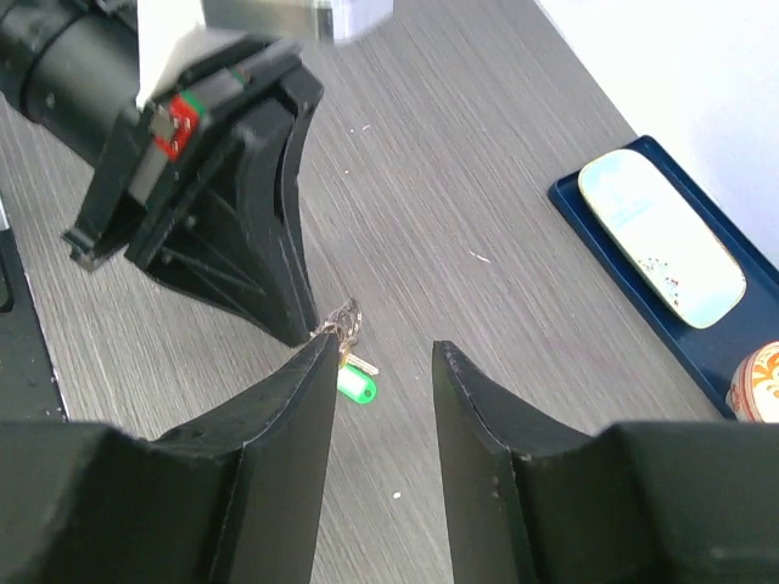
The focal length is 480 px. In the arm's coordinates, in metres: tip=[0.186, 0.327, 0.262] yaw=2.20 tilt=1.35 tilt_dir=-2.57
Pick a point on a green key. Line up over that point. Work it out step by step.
Green key: pixel (354, 385)
Going straight down, the gripper lands at: (306, 454)
Offset right in the picture ≈ 0.034 m
Offset up in the picture ≈ 0.055 m
Picture right, in the arm's axes = (cos(yaw), sin(yaw)) = (cos(2.20), sin(2.20)) = (-0.589, 0.808)
Picture up, in the arm's axes = (-sin(yaw), cos(yaw)) = (-0.808, -0.589)
Move = offset right * picture right + offset up * picture up = 0.034 * (-0.589, 0.808) + 0.055 * (-0.808, -0.589) = (-0.064, -0.005) m
New position = tip + move = (0.186, 0.327) + (-0.064, -0.005) = (0.122, 0.322) m
Distance to move = sqrt((-0.064)^2 + (-0.005)^2) = 0.064 m
Lined up before moving (within 0.02 m)? 0.064 >= 0.02, so no
